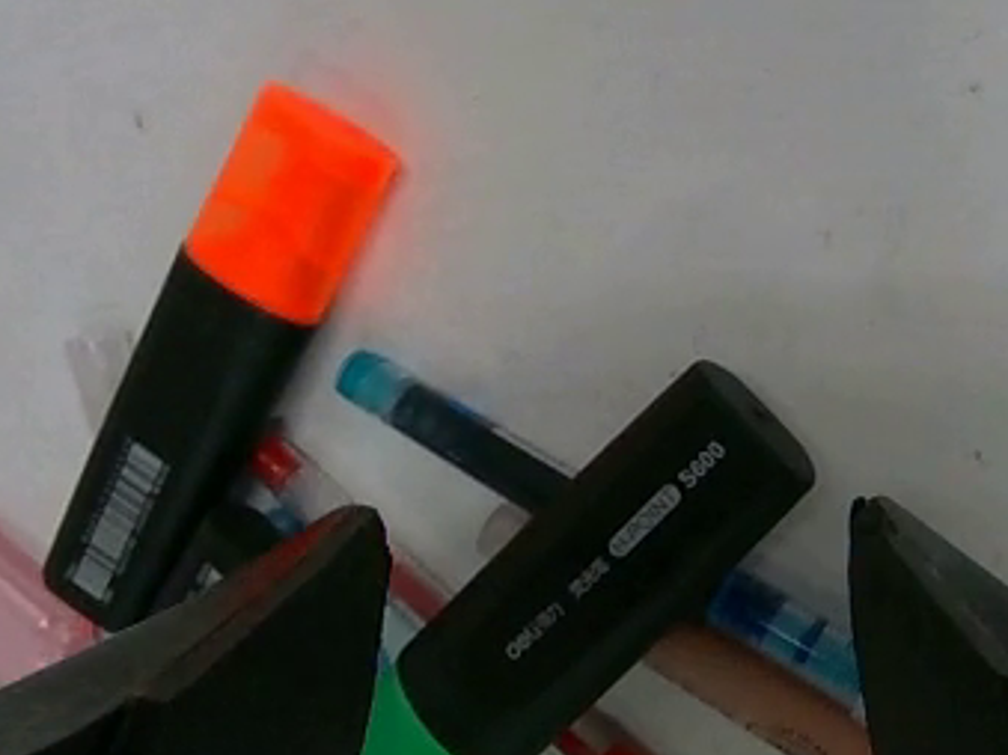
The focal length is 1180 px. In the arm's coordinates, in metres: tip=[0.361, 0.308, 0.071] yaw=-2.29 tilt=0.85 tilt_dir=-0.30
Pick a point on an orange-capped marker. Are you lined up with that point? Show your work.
Orange-capped marker: at (298, 194)
Where the gripper would land if lowered vertically: (671, 498)
Offset right in the picture: about -0.068 m
Offset up in the picture: about 0.044 m
Picture right, in the arm's axes = (cos(yaw), sin(yaw)) = (cos(-2.29), sin(-2.29)) = (-0.659, -0.752)
Picture up, in the arm's axes = (-sin(yaw), cos(yaw)) = (0.752, -0.659)
Move = offset right * picture right + offset up * picture up = -0.068 * (-0.659, -0.752) + 0.044 * (0.752, -0.659) = (0.078, 0.022) m
Goal = tip + move = (0.361, 0.308) + (0.078, 0.022) = (0.439, 0.330) m
Length of the move = sqrt(0.078^2 + 0.022^2) = 0.081 m
Lined up (within 0.02 m)? 0.081 >= 0.02, so no
